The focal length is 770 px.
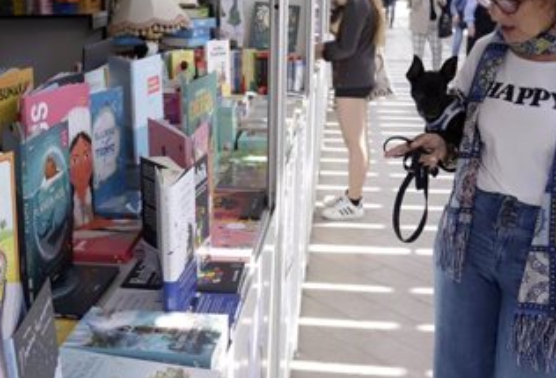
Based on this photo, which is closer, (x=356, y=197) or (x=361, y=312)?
(x=361, y=312)

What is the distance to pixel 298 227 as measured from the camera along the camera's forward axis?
3469 millimetres

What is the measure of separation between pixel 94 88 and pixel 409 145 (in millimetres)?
846

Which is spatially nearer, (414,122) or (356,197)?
(356,197)

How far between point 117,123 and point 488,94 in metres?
0.94

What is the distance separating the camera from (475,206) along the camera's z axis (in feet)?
6.27

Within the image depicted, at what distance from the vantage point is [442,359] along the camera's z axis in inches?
81.2

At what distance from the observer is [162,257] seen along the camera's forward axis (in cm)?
135

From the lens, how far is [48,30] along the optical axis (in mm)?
4603

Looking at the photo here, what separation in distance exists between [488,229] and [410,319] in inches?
76.1

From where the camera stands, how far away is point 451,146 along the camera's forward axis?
79.8 inches

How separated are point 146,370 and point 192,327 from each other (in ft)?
0.54

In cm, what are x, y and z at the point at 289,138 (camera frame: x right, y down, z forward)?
(4, -20, 293)

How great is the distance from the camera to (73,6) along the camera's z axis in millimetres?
4409

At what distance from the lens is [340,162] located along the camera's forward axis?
6.66 meters

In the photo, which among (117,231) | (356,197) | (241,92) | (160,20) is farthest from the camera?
(356,197)

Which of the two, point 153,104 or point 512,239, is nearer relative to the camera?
point 512,239

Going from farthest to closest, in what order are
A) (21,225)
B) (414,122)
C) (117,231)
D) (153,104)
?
(414,122) → (153,104) → (117,231) → (21,225)

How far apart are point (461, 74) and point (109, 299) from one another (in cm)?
115

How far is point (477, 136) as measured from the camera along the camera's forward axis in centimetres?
191

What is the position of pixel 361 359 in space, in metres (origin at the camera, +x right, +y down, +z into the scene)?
(0.36, 0.74, 3.35)

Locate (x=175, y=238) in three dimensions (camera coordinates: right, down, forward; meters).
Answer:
(-0.18, 0.09, 1.35)

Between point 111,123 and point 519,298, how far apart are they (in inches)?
42.6
